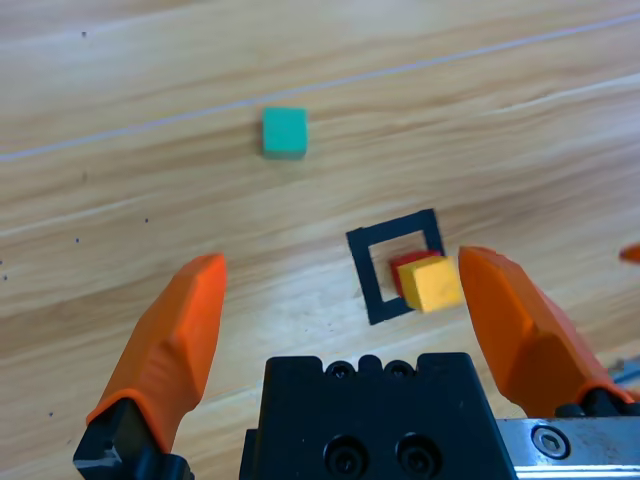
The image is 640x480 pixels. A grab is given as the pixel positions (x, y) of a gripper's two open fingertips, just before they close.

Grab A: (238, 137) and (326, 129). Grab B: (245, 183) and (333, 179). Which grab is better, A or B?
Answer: A

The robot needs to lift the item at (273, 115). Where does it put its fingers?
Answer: [[253, 137], [313, 139]]

